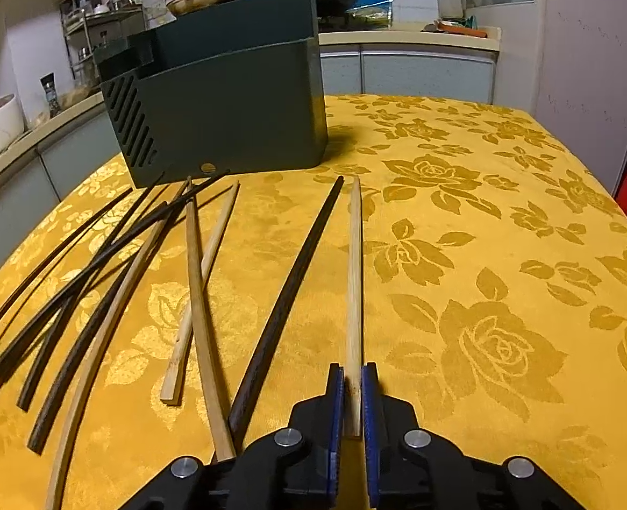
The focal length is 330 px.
How far away does the pale chopstick @ 354,275 sit from the point where this was shot?
1. 1.08 metres
2. 0.32 metres
3. 0.59 metres
4. 0.17 metres
4. 0.17 metres
How far away does the black chopstick @ 297,285 sit from the point where this was shot?
1. 0.12 metres
2. 0.17 metres
2. 0.17 metres
How far away does the counter @ 417,39 sit from the point where this was shot?
1. 5.70 metres
2. 1.47 metres
3. 0.74 metres
4. 2.89 metres
3. 0.74 metres
How far away does pixel 508,150 sit from the point where this was shot?
1. 0.29 metres
2. 0.15 metres
1. 0.29 metres
